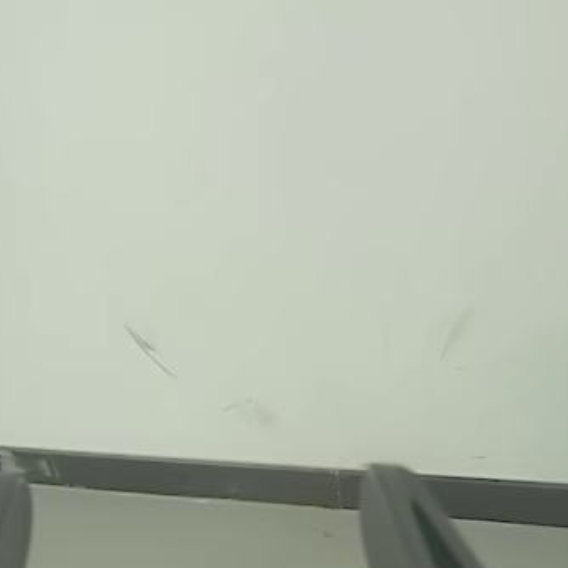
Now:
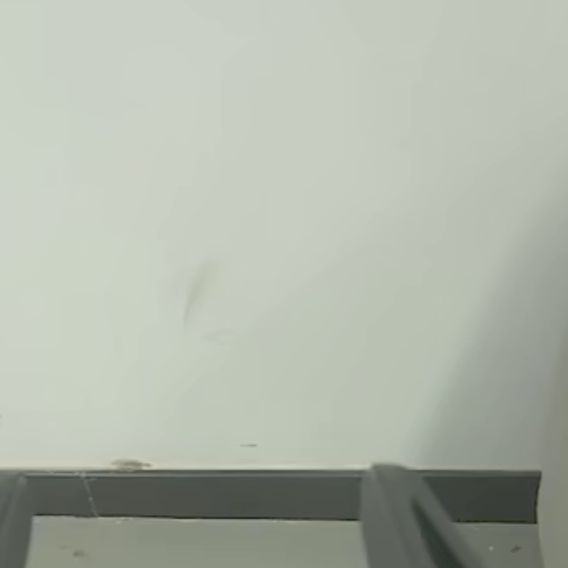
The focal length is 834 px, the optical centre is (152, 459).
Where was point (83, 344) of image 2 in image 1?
[359, 367]
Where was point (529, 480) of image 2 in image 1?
out of view
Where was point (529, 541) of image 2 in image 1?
out of view
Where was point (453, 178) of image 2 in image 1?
out of view
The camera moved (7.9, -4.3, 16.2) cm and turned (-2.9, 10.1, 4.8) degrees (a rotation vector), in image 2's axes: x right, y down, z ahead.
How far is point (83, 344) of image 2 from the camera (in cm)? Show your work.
Same point in image 1: (359, 367)
Lens distortion: small
With the camera's turn undone = (359, 367) rotated by (2.9, -10.1, -4.8) degrees = (199, 316)
Parallax in x = 199 - 83 = 116 px
Pixels from centre = 199 - 152 = 47 px
Depth = (focal length · move right - pixels from centre · move ahead) / parallax = (834 · 7.9 - 47 · 16.2) / 116 = (6588.6 - 761.4) / 116 = 5827.2 / 116 = 50.2 cm
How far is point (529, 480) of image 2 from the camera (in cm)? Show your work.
Same point in image 1: out of view, so can't triangulate
Depth by eye ≈ 50.7 cm
